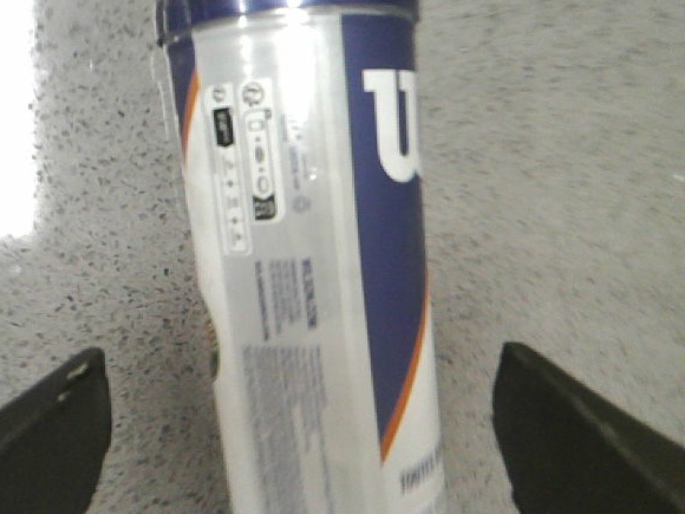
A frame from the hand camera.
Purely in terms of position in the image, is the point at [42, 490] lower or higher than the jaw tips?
Lower
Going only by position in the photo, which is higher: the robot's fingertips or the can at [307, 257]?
The can at [307, 257]
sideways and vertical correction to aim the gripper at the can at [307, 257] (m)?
Left: 0.002 meters, then up: 0.030 meters
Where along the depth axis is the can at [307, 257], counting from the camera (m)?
Around 0.103 meters
